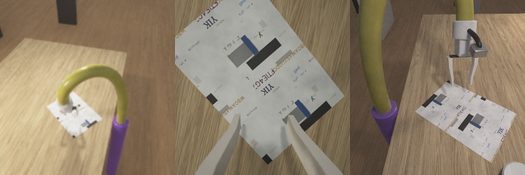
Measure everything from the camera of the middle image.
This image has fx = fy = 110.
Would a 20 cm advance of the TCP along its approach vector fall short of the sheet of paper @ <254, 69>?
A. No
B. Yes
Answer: A
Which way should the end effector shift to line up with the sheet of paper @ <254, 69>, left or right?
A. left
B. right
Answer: A
